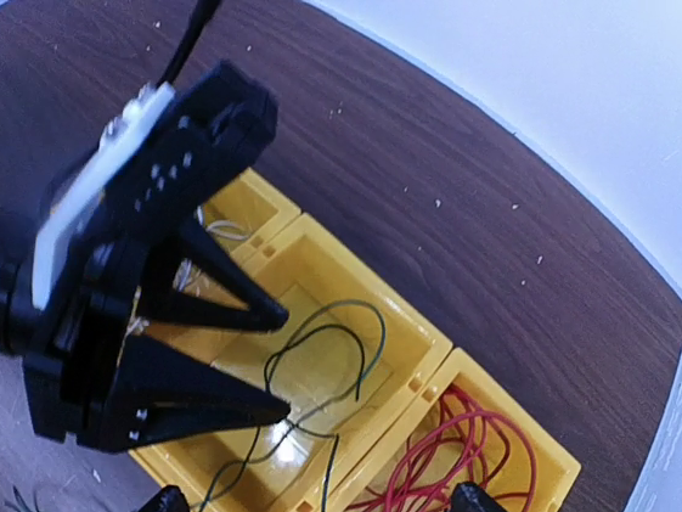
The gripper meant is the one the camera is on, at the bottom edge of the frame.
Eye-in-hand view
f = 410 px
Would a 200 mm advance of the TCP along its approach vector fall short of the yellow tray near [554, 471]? no
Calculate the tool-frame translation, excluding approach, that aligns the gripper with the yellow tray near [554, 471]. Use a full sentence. The gripper should go 0.145 m to the right and 0.096 m down.
